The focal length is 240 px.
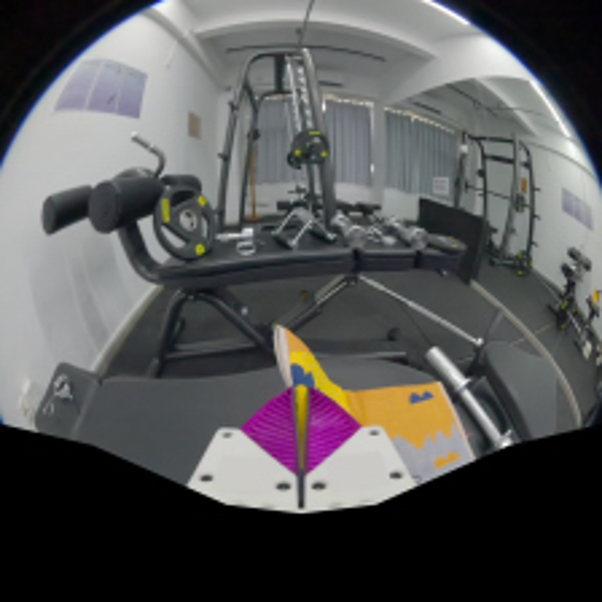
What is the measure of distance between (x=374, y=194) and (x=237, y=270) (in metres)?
4.492

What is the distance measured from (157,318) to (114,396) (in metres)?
1.271

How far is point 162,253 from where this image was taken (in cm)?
182.8

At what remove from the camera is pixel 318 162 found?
1.830 m

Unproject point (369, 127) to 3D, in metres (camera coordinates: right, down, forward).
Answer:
(1.389, -3.518, 3.675)

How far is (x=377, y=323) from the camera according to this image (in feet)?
4.675

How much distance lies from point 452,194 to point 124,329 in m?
6.174

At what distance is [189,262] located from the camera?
0.689 metres

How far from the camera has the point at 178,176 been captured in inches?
29.58

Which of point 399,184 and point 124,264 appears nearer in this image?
point 124,264

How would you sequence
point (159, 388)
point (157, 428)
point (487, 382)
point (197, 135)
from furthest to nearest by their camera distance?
point (197, 135)
point (487, 382)
point (159, 388)
point (157, 428)

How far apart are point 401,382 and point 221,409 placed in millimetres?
298

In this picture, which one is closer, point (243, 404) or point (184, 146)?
point (243, 404)

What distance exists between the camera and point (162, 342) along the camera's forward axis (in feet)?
3.114

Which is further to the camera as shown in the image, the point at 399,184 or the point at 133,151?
the point at 399,184

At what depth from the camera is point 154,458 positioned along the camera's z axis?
0.728 feet

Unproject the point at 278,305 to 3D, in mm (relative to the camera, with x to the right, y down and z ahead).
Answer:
(-161, 33, 1633)

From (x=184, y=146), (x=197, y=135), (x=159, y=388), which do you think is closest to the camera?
(x=159, y=388)

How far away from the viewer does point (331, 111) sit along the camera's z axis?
347.5 cm

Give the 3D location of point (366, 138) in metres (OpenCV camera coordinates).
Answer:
(1.329, -3.286, 3.805)

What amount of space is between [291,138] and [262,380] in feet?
15.075

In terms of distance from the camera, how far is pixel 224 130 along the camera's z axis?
287.5cm

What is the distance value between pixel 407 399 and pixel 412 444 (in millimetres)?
85
